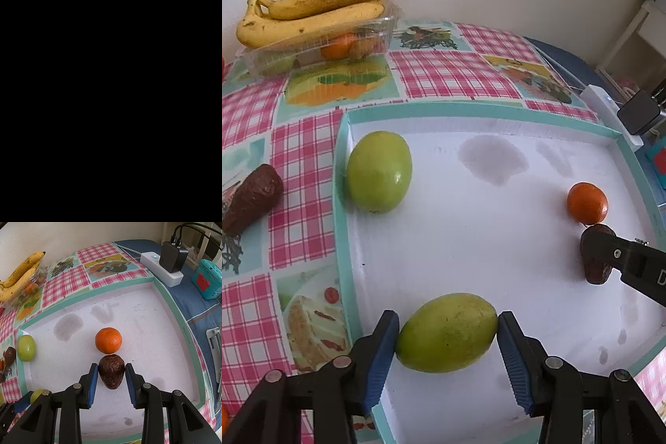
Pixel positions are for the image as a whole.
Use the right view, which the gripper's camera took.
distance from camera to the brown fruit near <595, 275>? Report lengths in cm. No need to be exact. 15 cm
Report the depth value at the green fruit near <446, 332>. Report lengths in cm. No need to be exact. 9 cm
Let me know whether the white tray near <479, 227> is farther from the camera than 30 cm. No
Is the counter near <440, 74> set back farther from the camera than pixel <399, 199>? Yes
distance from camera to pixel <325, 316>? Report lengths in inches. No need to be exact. 5 in
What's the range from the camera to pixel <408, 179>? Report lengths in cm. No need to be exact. 14 cm
